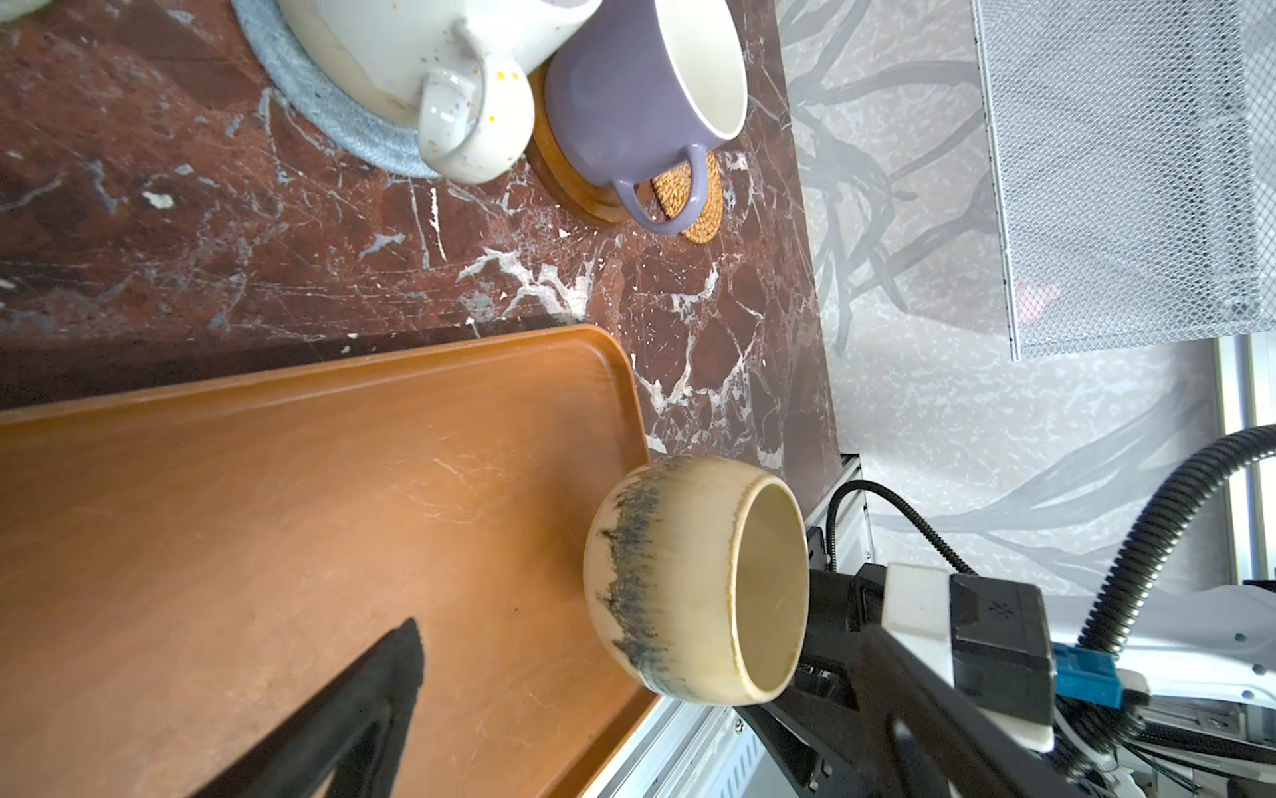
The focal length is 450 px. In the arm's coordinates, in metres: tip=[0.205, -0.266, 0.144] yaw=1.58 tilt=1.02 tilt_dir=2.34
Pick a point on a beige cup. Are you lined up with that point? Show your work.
Beige cup: pixel (698, 580)
Spot straight below the gripper: (377, 573)
Error right in the image ≈ 0.072 m
Error up in the image ≈ -0.002 m
Image right, in the arm's axes = (cos(yaw), sin(yaw)) = (cos(1.58), sin(1.58)) = (-0.009, 1.000)
Image up, in the arm's axes = (-sin(yaw), cos(yaw)) = (-1.000, -0.009)
Move = error right * image right + error up * image up = 0.072 * (-0.009, 1.000) + (-0.002) * (-1.000, -0.009) = (0.001, 0.072) m
Target = tip + move = (0.205, -0.266) + (0.001, 0.072) = (0.206, -0.194) m
Distance to move = sqrt(0.001^2 + 0.072^2) = 0.072 m
Lined up (within 0.02 m)? 0.072 >= 0.02, so no
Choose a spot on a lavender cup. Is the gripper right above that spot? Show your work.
Lavender cup: pixel (644, 81)
Spot straight below the gripper: (377, 573)
Error right in the image ≈ 0.071 m
Error up in the image ≈ 0.208 m
Image right, in the arm's axes = (cos(yaw), sin(yaw)) = (cos(1.58), sin(1.58)) = (-0.009, 1.000)
Image up, in the arm's axes = (-sin(yaw), cos(yaw)) = (-1.000, -0.009)
Move = error right * image right + error up * image up = 0.071 * (-0.009, 1.000) + 0.208 * (-1.000, -0.009) = (-0.209, 0.069) m
Target = tip + move = (0.205, -0.266) + (-0.209, 0.069) = (-0.004, -0.197) m
Distance to move = sqrt((-0.209)^2 + 0.069^2) = 0.220 m
Lined up (within 0.02 m)? 0.220 >= 0.02, so no
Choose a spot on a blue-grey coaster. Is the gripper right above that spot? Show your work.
Blue-grey coaster: pixel (369, 137)
Spot straight below the gripper: (377, 573)
Error right in the image ≈ -0.018 m
Error up in the image ≈ 0.165 m
Image right, in the arm's axes = (cos(yaw), sin(yaw)) = (cos(1.58), sin(1.58)) = (-0.009, 1.000)
Image up, in the arm's axes = (-sin(yaw), cos(yaw)) = (-1.000, -0.009)
Move = error right * image right + error up * image up = -0.018 * (-0.009, 1.000) + 0.165 * (-1.000, -0.009) = (-0.165, -0.019) m
Target = tip + move = (0.205, -0.266) + (-0.165, -0.019) = (0.040, -0.285) m
Distance to move = sqrt((-0.165)^2 + (-0.019)^2) = 0.166 m
Lined up (within 0.02 m)? 0.166 >= 0.02, so no
